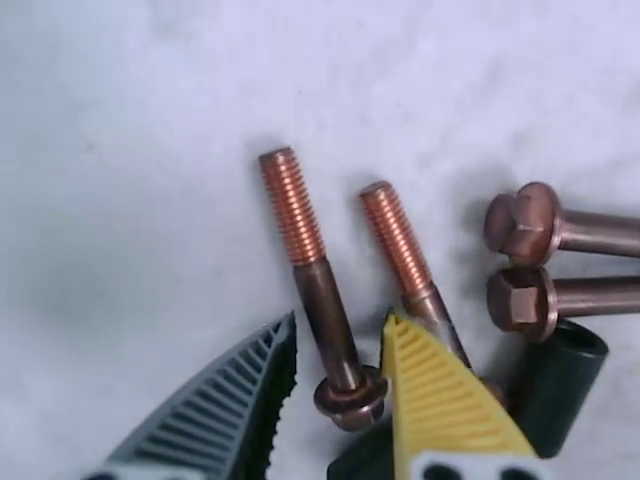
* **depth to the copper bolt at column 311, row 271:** 12.3 centimeters
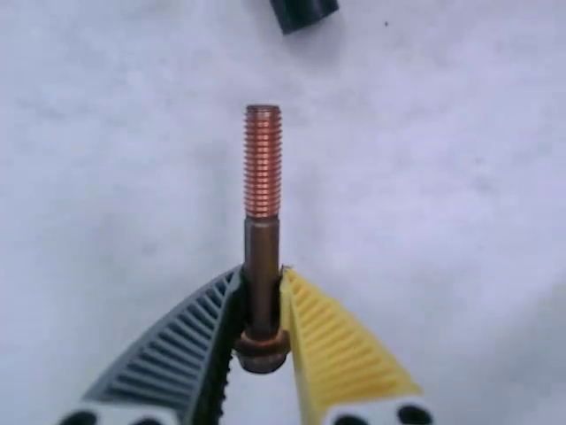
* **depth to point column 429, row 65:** 14.0 centimeters
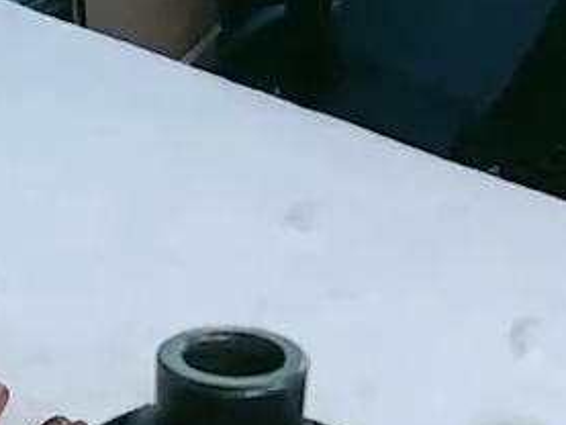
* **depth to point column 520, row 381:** 37.9 centimeters
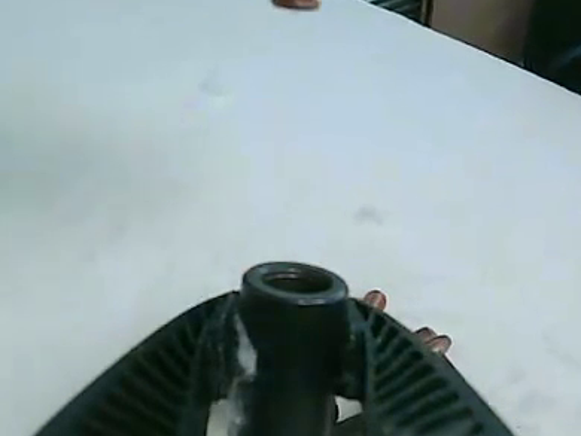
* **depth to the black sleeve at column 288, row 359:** 12.2 centimeters
